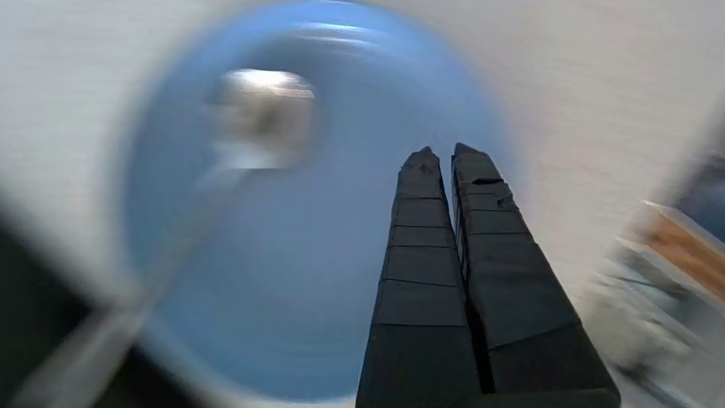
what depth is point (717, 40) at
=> 0.238 m
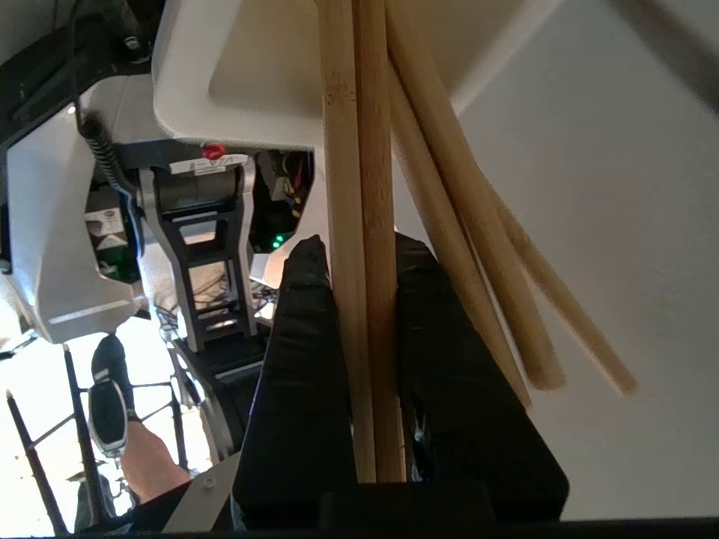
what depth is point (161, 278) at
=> 0.798 m
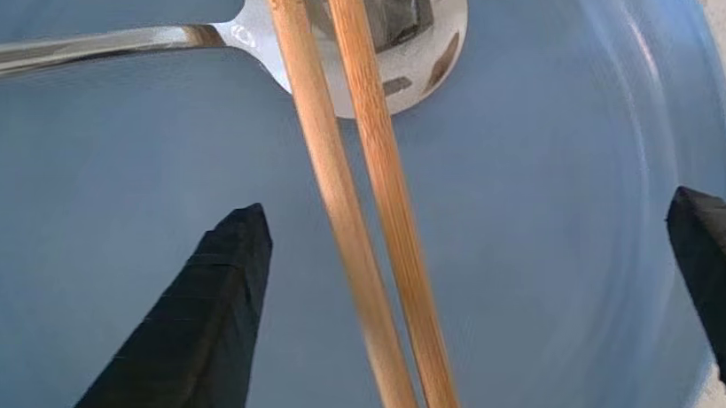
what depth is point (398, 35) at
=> 0.127 m
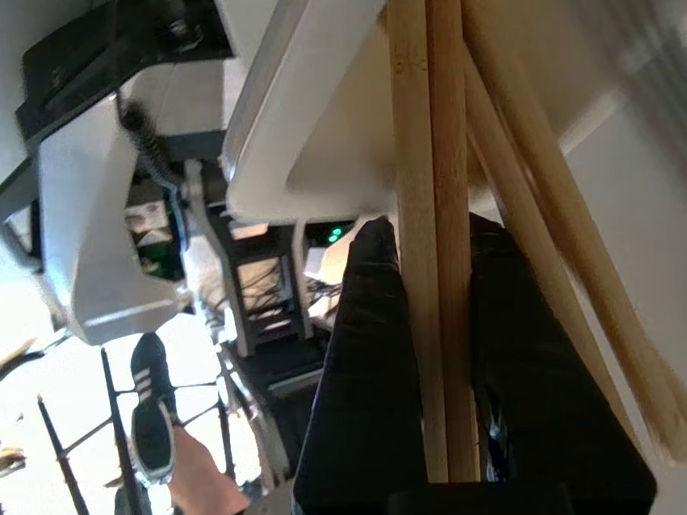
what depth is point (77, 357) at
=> 1.487 m
